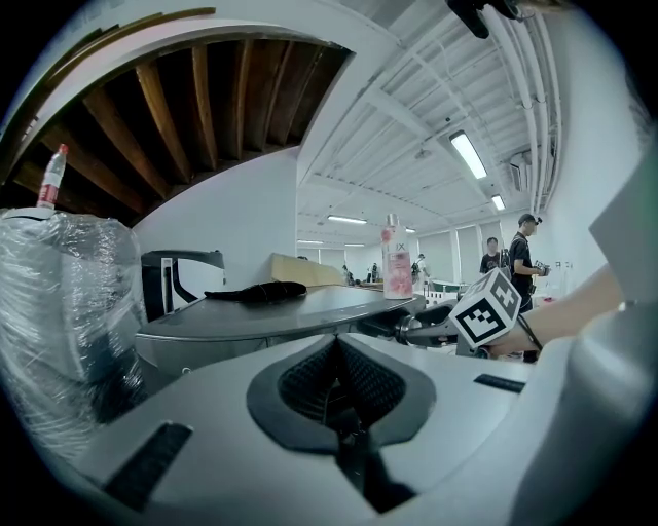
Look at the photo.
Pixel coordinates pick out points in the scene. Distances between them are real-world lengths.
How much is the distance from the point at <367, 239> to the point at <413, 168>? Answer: 377.0 centimetres
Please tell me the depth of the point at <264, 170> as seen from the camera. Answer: 151.6 centimetres
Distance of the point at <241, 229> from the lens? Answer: 140.9 centimetres
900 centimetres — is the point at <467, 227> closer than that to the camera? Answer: yes
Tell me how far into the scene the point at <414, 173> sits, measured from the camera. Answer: 239.9 centimetres
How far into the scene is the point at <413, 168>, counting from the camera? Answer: 229.0 centimetres
